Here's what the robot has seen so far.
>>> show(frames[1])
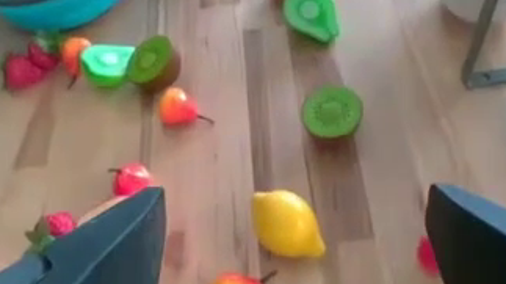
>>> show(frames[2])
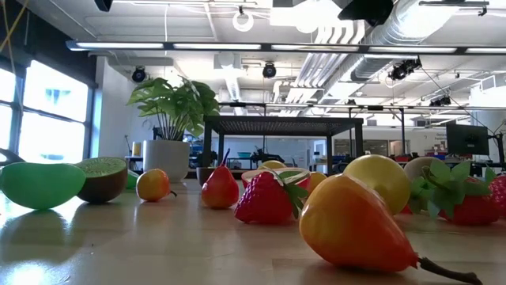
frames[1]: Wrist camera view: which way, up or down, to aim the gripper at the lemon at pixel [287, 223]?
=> It's down.
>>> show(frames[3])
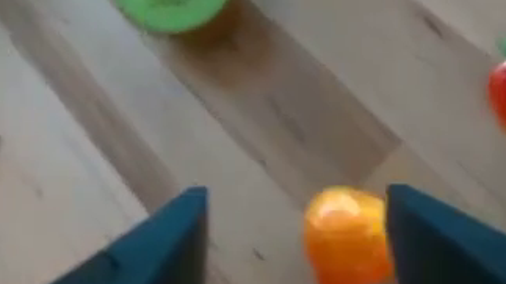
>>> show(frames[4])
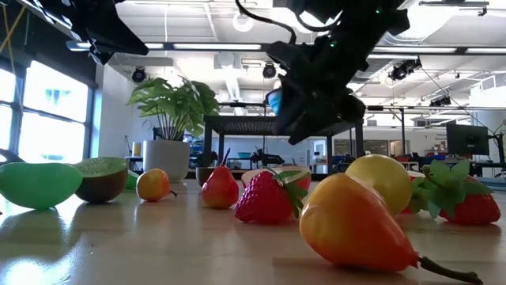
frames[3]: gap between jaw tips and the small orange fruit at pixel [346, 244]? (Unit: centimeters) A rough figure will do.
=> approx 5cm
